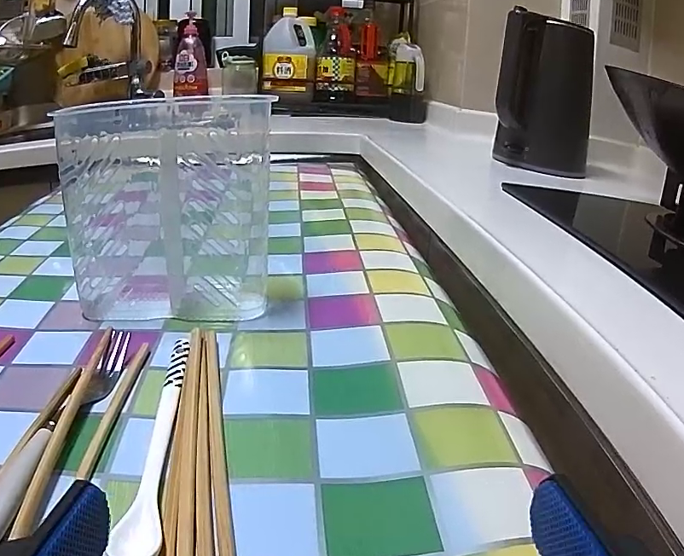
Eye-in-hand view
- depth order the spot at [91, 280] vs the spot at [487, 495] - farther: the spot at [91, 280]
- depth reading for the spot at [524, 540]: 19.3 cm
- the spot at [505, 333] z-depth: 37.2 cm
- range to the spot at [499, 177]: 67.2 cm
- the spot at [151, 219] depth from viewpoint: 33.9 cm
- camera-to-spot at [233, 430] distance: 25.9 cm
